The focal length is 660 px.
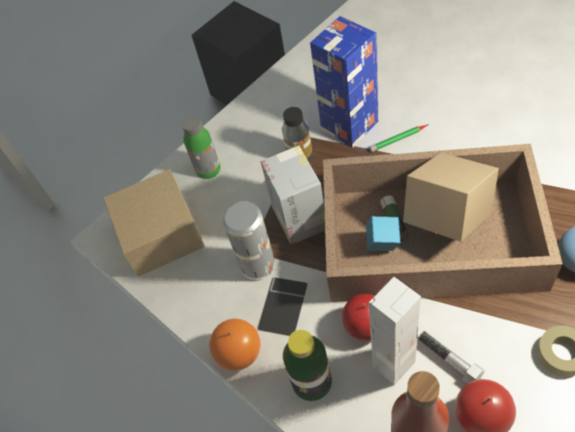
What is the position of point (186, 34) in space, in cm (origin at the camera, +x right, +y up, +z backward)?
(-41.5, 74.4, -269.5)

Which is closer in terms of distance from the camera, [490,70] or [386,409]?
[386,409]

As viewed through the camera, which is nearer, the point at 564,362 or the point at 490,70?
the point at 564,362

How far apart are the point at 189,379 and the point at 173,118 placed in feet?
3.34

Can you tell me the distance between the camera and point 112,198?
1005mm

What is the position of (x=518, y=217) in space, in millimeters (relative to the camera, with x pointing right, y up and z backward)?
(340, -2, -972)

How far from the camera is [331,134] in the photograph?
1.11 metres

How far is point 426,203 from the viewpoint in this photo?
898 millimetres

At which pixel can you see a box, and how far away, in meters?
[450,195], 0.870 meters

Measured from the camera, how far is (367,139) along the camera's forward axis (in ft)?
3.59

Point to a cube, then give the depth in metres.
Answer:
(382, 233), 0.926 metres

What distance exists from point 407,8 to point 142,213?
657 millimetres

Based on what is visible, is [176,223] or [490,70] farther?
[490,70]

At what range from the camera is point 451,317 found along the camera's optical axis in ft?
2.96

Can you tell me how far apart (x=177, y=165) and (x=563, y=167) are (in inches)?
24.40

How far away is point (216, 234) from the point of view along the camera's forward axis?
40.47 inches

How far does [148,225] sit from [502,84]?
637 millimetres

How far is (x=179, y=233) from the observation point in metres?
0.96

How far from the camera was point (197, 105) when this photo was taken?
2457 millimetres
